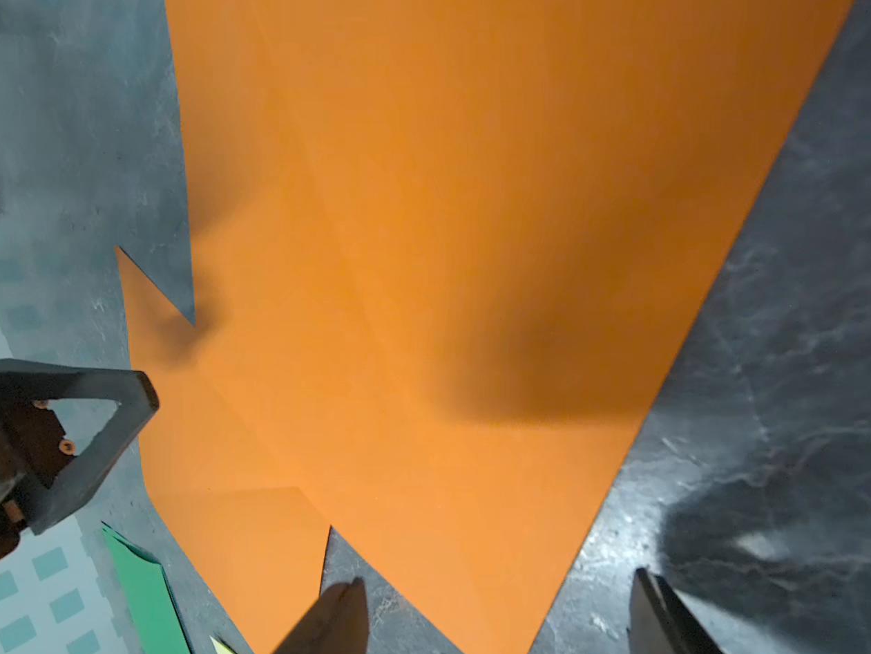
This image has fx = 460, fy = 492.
Question: The top orange sheet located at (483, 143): how far in front of the fingers, along the direction the hand points, in cm?
Answer: Approx. 4.6cm.

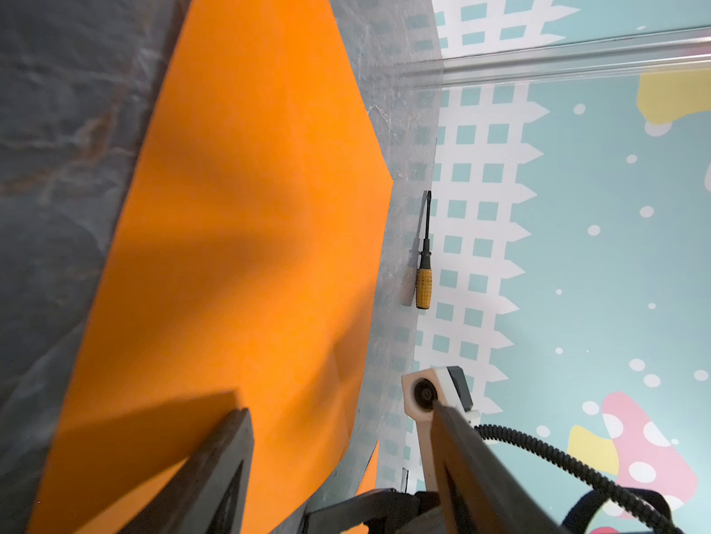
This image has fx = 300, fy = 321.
Question: The screwdriver: how far in front of the fingers, along the direction the hand points, in cm?
Answer: Approx. 31.5cm.

